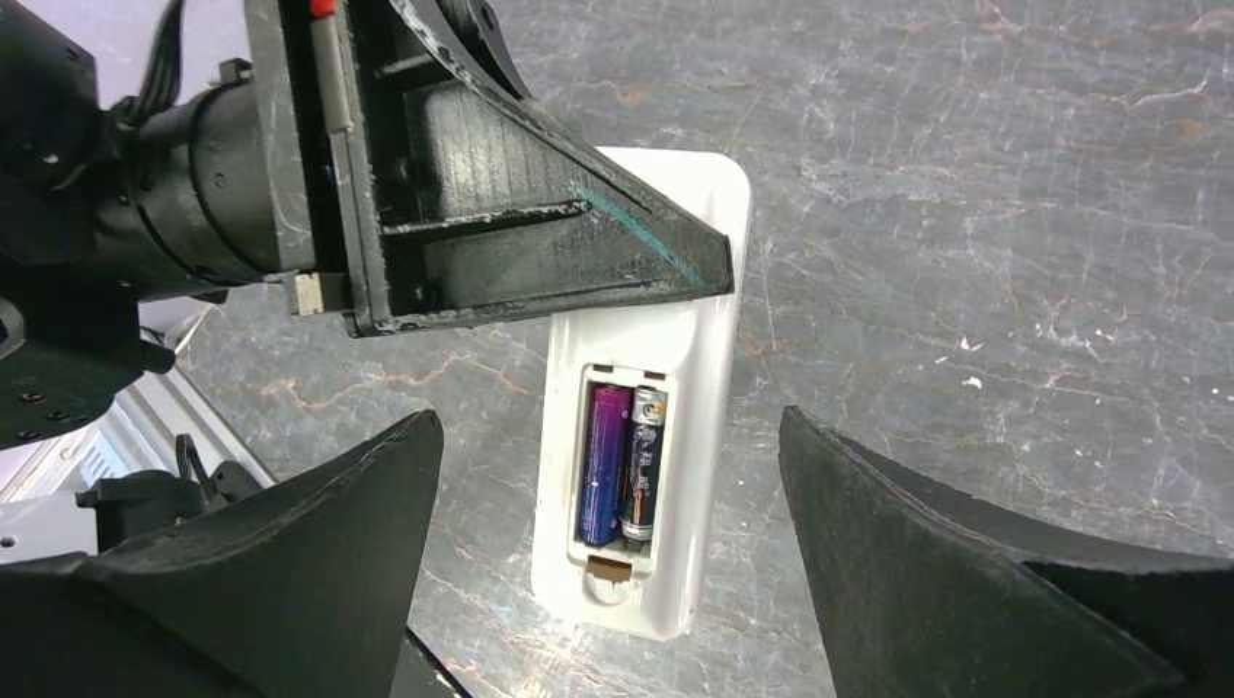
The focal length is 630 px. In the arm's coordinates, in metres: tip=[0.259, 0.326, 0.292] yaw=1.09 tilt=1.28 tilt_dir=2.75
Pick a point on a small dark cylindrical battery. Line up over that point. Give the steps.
Small dark cylindrical battery: pixel (645, 451)
Where the gripper would land: (624, 436)
Offset right in the picture ≈ 0.005 m
Offset up in the picture ≈ -0.004 m
Picture right, in the arm's axes = (cos(yaw), sin(yaw)) = (cos(1.09), sin(1.09)) = (0.462, 0.887)
Picture up, in the arm's axes = (-sin(yaw), cos(yaw)) = (-0.887, 0.462)
Move = offset right × picture right + offset up × picture up = 0.005 × (0.462, 0.887) + (-0.004) × (-0.887, 0.462) = (0.006, 0.003) m
Goal = tip + move = (0.259, 0.326) + (0.006, 0.003) = (0.265, 0.329) m
Distance to move = √(0.006² + 0.003²) = 0.007 m
Lined up before moving (within 0.02 m)? 0.007 < 0.02, so yes
